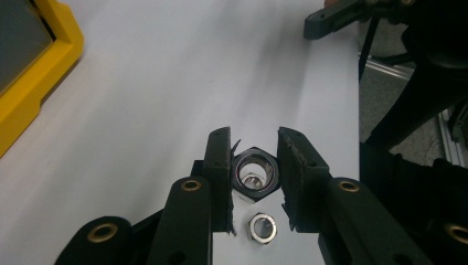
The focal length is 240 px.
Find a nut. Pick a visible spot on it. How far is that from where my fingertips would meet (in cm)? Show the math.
Where the fingertips would meet: pixel (254, 148), depth ≈ 11.4 cm
Nut: pixel (262, 224), depth ≈ 18.7 cm
Ahead = object depth − fingertip depth = 18.7 − 11.4 = 7.3 cm
Right of the fingertips ≈ 1.2 cm
Down from the fingertips ≈ 6.4 cm
Total distance = √(ahead² + right² + down²) = √(7.3² + 1.2² + 6.4²) = 9.8 cm
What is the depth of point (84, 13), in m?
0.263
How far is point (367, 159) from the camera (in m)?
0.358
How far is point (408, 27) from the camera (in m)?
0.297
